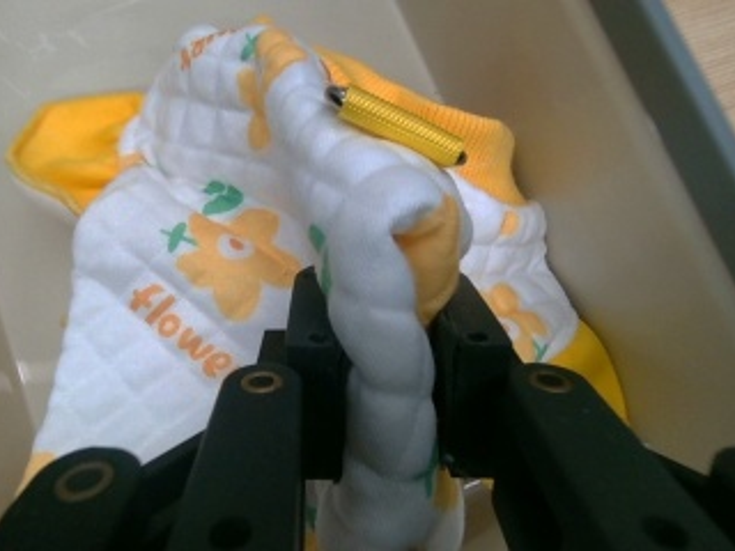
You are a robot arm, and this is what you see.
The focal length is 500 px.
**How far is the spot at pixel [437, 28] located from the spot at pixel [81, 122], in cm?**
The real-world distance between the spot at pixel [437, 28] and the spot at pixel [81, 122] is approximately 12.2cm.

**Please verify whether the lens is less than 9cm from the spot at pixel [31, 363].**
Nope.

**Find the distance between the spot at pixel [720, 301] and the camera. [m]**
Measured from the camera, the spot at pixel [720, 301] is 0.112m away.

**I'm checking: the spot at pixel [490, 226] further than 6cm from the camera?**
Yep.

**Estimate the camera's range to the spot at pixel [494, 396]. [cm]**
The spot at pixel [494, 396] appears at a camera distance of 7.9cm.

